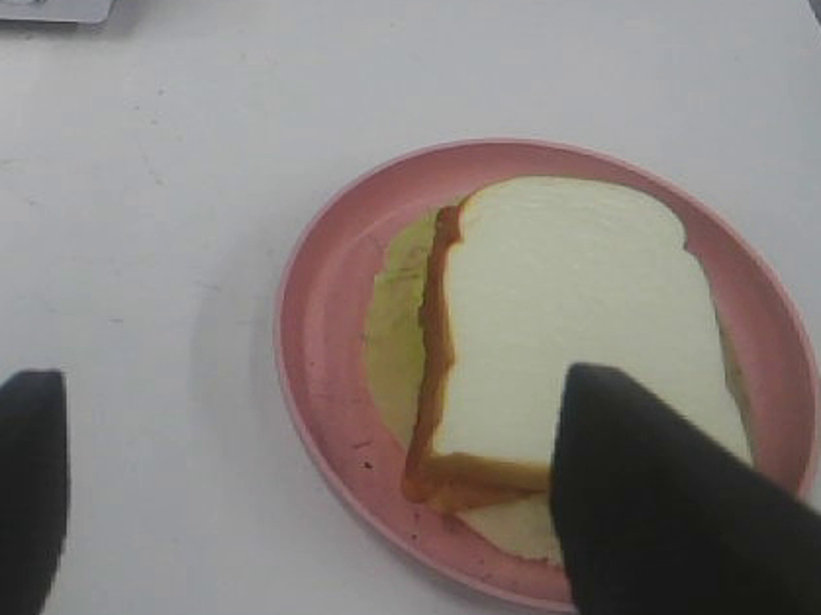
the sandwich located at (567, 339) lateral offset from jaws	3.8 in right.
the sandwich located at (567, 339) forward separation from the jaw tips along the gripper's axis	8.3 in.
